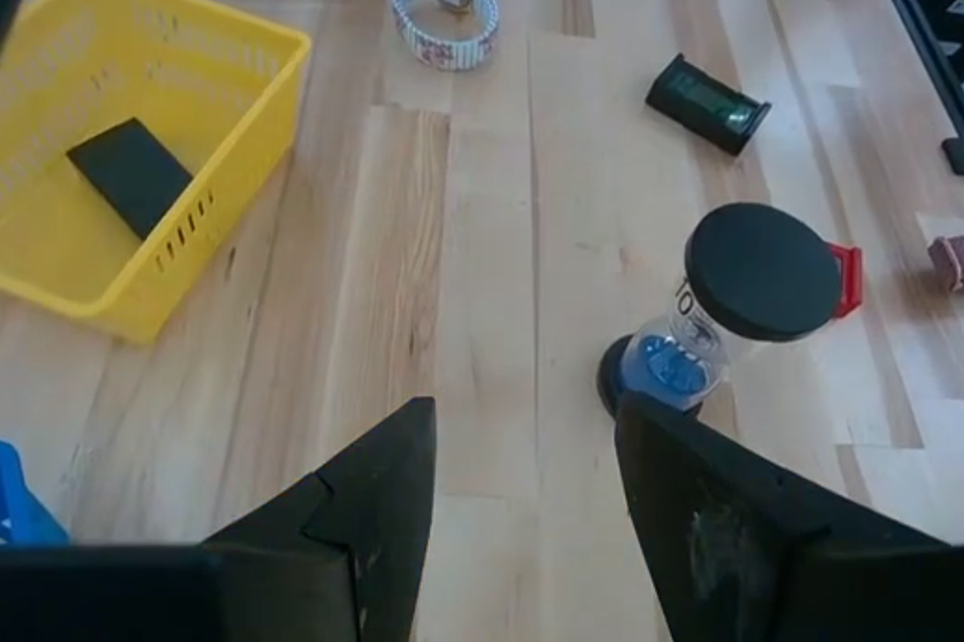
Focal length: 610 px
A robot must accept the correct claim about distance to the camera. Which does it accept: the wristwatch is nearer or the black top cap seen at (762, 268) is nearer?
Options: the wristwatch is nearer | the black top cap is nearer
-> the black top cap is nearer
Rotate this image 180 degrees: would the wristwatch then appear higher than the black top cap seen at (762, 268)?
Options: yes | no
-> no
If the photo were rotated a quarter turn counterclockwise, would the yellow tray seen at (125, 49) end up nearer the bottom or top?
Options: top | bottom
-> bottom
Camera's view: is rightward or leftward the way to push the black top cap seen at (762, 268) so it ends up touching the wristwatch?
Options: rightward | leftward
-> leftward
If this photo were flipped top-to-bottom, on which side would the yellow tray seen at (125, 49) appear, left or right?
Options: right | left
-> left
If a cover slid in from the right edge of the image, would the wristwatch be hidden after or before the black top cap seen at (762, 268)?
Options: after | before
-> after
